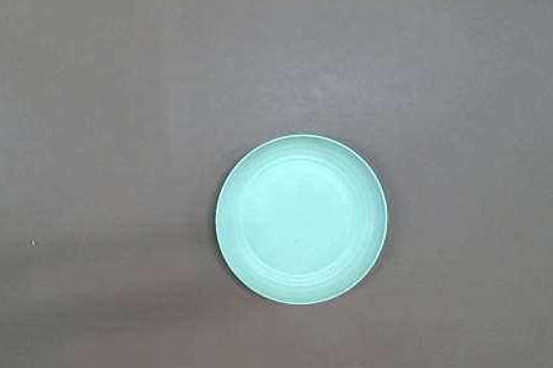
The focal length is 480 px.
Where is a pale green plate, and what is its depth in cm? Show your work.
Pixel: (302, 206)
Edges: (216, 219), (386, 219)
Apparent span = 386 - 216 = 170 px
Actual span ≈ 22.1 cm
Distance = focal length · actual span / apparent span = 480 · 22.1 / 170 = 62.4 cm
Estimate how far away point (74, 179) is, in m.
0.650
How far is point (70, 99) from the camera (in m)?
0.638
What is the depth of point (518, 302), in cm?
65.5
